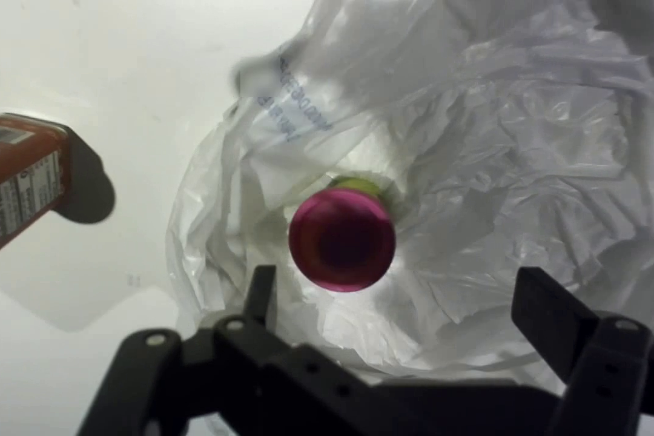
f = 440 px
the pink-lidded pot est. width	5.0 cm
depth reading for the pink-lidded pot	20.8 cm
